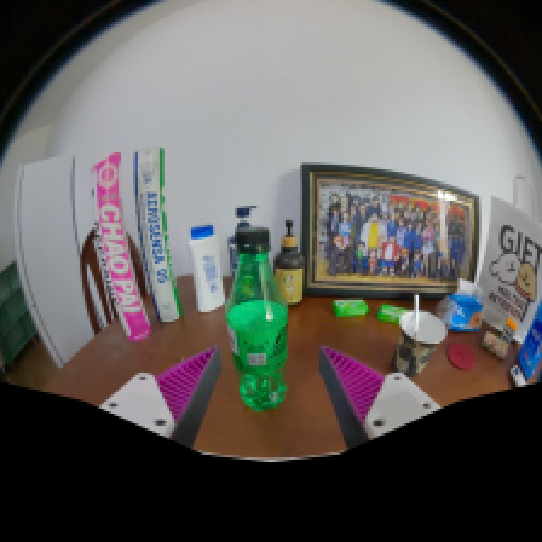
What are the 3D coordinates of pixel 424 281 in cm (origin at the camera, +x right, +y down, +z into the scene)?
(45.2, 3.4, 50.3)

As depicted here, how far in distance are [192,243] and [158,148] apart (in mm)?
222

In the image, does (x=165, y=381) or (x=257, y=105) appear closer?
(x=165, y=381)

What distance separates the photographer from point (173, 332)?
1.390 feet

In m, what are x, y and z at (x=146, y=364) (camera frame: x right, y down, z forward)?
(-0.240, 0.180, 0.324)

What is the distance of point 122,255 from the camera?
32.4 centimetres

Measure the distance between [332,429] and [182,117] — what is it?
2.920ft

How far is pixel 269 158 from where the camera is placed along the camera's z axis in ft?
1.811

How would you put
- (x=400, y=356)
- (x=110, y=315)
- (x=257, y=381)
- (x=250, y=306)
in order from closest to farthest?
1. (x=250, y=306)
2. (x=257, y=381)
3. (x=400, y=356)
4. (x=110, y=315)

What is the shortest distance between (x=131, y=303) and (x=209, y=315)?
0.194 metres

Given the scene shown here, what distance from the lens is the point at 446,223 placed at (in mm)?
455

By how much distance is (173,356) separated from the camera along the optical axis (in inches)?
13.88

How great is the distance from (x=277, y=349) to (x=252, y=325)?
0.040m

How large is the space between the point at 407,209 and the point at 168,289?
2.109 ft

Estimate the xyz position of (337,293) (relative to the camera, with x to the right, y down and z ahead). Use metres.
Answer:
(0.179, 0.064, 0.552)

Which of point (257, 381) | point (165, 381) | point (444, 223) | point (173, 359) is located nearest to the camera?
point (165, 381)

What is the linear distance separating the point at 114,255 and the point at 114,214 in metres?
0.076

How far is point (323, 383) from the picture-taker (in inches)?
11.78

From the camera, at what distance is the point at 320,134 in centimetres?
50.2

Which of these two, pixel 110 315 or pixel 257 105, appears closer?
pixel 257 105

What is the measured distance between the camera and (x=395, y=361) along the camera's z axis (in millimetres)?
300

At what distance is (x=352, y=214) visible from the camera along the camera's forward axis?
51.4cm

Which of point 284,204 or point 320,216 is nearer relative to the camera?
point 320,216
